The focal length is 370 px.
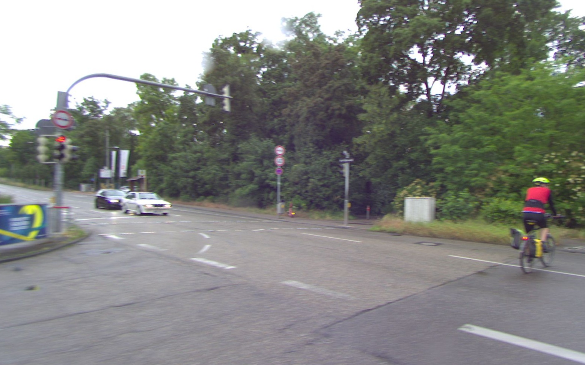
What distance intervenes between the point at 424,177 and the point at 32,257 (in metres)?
20.0

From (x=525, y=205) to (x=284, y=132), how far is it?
3692cm

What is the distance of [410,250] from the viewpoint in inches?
375

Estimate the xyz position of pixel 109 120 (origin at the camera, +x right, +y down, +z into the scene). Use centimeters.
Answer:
(-3623, -1173, 7432)

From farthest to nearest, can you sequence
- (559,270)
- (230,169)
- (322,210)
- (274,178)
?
(230,169) > (274,178) > (322,210) > (559,270)

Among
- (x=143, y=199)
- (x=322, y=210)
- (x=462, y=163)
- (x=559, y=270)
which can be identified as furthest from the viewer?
(x=322, y=210)

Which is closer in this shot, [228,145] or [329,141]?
[329,141]

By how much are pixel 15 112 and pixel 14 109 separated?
0.88 metres

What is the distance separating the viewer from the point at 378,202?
36207 mm

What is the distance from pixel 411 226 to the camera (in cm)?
1469

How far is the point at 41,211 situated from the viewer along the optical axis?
32.4ft

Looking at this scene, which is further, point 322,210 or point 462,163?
point 322,210

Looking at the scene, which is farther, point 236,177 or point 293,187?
point 236,177

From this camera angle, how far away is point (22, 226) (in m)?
9.30

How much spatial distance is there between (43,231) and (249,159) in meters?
21.9

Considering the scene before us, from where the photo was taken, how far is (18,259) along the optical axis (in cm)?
833

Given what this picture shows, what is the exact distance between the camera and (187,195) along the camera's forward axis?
39.7 meters

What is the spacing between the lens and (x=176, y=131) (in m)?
45.0

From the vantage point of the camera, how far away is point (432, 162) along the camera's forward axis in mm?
21913

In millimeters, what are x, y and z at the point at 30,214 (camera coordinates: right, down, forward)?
(-6694, 787, 9556)

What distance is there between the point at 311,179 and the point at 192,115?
24.3 meters

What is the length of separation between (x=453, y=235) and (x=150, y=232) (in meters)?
10.9

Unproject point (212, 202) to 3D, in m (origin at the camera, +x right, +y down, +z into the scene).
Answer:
(-7.58, 1.81, 35.15)
